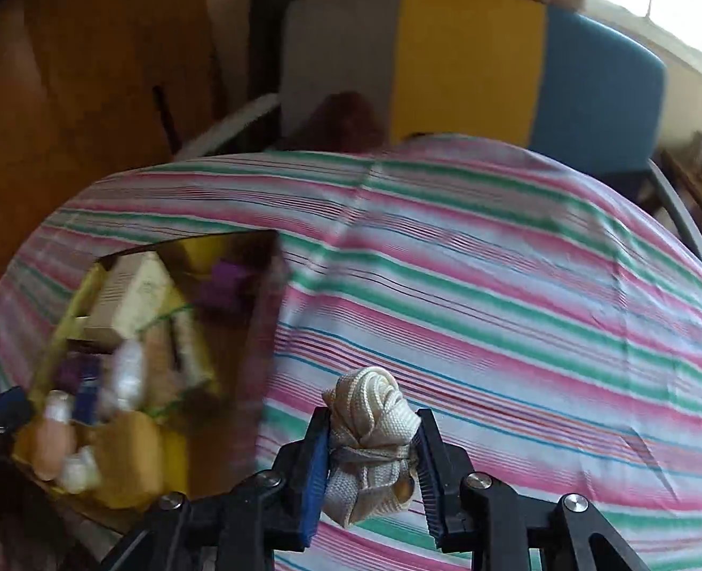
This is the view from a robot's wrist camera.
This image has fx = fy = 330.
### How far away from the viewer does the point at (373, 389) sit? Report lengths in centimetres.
10.3

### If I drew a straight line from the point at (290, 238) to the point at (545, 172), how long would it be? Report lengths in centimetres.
33.9

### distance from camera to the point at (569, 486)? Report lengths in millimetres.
175

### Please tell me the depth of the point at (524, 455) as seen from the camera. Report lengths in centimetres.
19.9

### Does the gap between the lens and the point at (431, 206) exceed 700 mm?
no

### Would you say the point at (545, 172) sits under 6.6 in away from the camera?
no

